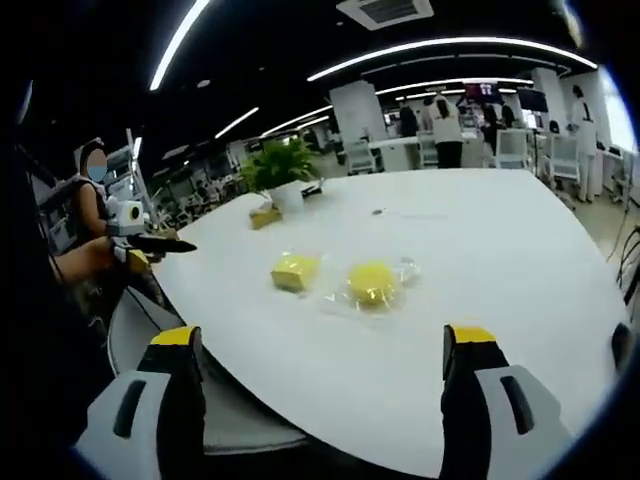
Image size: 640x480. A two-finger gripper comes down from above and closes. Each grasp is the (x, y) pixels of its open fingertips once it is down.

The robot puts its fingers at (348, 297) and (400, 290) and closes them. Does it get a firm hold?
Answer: Yes

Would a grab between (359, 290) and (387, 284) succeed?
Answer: No

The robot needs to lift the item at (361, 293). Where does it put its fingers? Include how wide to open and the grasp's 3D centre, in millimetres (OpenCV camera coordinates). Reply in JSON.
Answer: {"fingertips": [[348, 292], [398, 282]], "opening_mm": 90, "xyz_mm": [90, 88, 353]}

